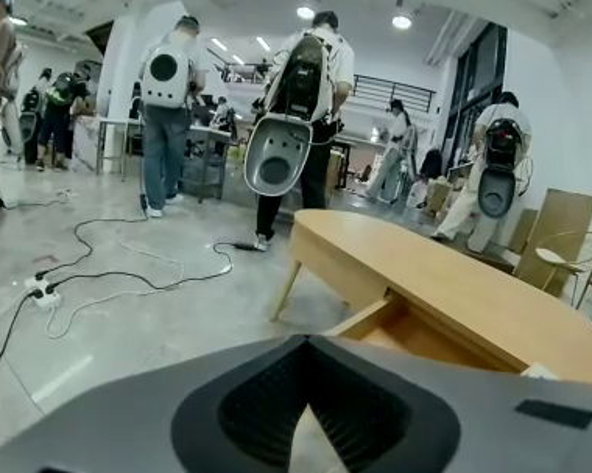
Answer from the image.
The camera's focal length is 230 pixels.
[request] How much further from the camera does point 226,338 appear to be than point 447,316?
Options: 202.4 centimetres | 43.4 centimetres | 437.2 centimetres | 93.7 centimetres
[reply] 43.4 centimetres
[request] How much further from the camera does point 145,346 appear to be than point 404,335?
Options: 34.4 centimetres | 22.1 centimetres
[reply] 22.1 centimetres
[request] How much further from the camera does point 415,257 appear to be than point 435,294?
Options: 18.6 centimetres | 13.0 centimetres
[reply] 18.6 centimetres
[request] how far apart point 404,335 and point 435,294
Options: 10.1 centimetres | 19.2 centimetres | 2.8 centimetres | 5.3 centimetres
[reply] 10.1 centimetres
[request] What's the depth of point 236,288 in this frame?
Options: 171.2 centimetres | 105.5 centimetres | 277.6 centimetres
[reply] 105.5 centimetres
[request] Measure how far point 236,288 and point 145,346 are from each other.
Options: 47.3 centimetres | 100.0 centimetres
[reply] 47.3 centimetres
